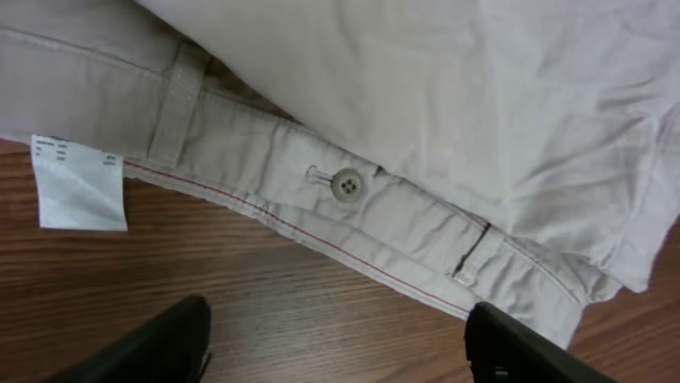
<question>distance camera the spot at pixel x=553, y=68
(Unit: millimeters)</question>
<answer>Somewhere near 197 millimeters.</answer>
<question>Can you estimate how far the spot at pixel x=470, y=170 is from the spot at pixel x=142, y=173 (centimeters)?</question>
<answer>I'd say 16.8 centimeters.</answer>
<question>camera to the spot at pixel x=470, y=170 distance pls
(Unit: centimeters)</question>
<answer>18.8 centimeters from the camera.</answer>
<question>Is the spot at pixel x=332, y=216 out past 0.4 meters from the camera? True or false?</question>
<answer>False</answer>
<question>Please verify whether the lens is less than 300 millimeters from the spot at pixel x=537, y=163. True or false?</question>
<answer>True</answer>
